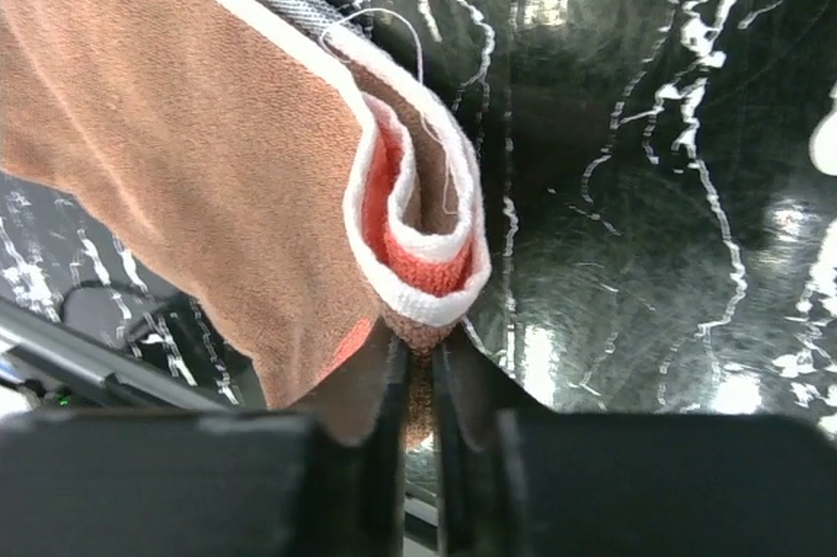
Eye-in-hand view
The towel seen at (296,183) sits 6.0 cm from the gripper's fingertips.
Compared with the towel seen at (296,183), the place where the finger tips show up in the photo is lower.
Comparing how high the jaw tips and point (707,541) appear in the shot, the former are higher.
